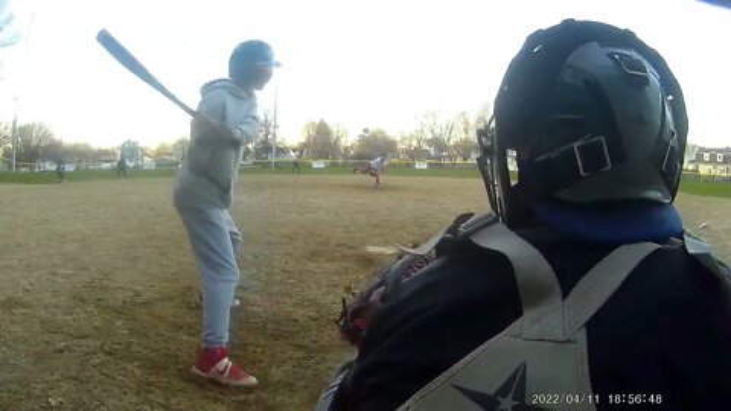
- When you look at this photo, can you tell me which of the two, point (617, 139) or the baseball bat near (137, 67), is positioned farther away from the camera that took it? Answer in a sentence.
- Comparing the baseball bat near (137, 67) and point (617, 139), the more distant object is the baseball bat near (137, 67).
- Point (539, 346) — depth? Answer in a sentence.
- Relative to the camera, point (539, 346) sits at a depth of 3.05 m.
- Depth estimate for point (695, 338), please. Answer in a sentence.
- Point (695, 338) has a depth from the camera of 3.08 m.
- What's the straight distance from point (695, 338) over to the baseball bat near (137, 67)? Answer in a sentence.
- Between point (695, 338) and the baseball bat near (137, 67), the distance is 2.40 m.
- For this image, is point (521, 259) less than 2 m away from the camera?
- nope
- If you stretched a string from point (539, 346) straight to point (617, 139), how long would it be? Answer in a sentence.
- The direct distance between point (539, 346) and point (617, 139) works out to 0.67 m.
